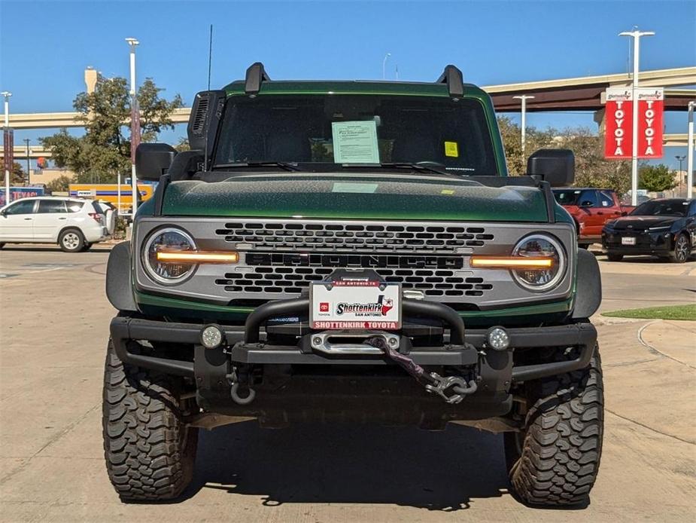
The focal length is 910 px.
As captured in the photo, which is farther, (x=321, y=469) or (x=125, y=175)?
(x=125, y=175)

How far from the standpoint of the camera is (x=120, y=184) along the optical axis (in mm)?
39812

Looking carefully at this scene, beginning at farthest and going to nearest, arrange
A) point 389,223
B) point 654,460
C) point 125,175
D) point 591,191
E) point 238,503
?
1. point 125,175
2. point 591,191
3. point 654,460
4. point 238,503
5. point 389,223

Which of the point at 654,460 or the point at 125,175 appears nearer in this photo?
the point at 654,460

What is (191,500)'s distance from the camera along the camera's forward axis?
14.4ft

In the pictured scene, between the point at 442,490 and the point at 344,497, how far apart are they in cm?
50

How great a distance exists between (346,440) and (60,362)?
354cm

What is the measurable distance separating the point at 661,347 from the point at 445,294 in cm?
543

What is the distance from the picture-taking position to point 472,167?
5.12m

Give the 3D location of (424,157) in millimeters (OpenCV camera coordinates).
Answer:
(434, -585, 5137)

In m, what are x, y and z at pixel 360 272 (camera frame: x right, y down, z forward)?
(0.05, 0.04, 3.56)

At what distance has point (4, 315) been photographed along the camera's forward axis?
11.1 m

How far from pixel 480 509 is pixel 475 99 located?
2411 mm

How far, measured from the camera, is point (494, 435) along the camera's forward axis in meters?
5.80

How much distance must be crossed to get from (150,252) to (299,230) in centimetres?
64

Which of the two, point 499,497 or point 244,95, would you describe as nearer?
point 499,497

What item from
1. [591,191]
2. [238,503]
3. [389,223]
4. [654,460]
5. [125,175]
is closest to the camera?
[389,223]

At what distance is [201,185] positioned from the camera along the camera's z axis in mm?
4223

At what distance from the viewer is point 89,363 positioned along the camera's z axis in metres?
8.02

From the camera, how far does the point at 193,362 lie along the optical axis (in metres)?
3.62

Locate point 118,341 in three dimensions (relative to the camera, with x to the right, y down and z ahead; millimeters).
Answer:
(-931, 322, 3689)

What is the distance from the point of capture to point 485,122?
532 centimetres

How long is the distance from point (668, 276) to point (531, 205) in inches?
576
